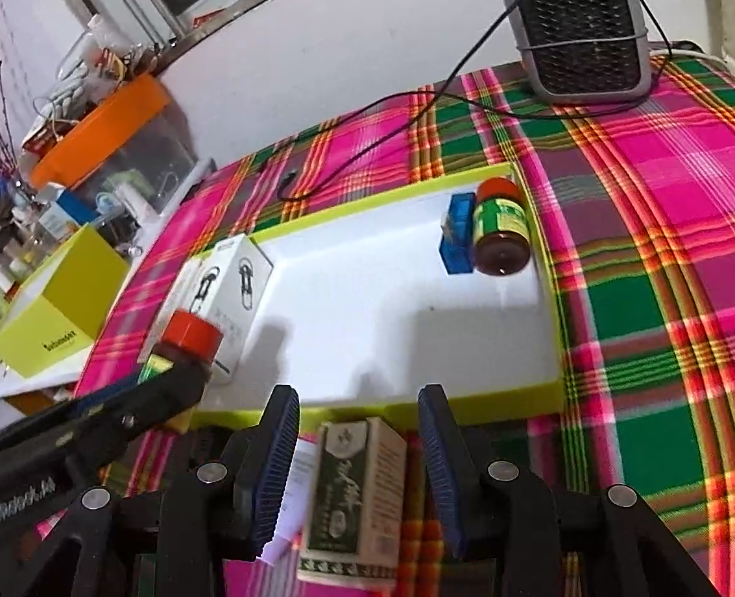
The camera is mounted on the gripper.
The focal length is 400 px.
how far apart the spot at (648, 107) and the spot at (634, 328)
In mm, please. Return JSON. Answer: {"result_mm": 229}
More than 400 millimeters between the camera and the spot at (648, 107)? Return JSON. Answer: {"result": false}
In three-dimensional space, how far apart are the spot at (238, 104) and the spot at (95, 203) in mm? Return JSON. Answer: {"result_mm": 320}
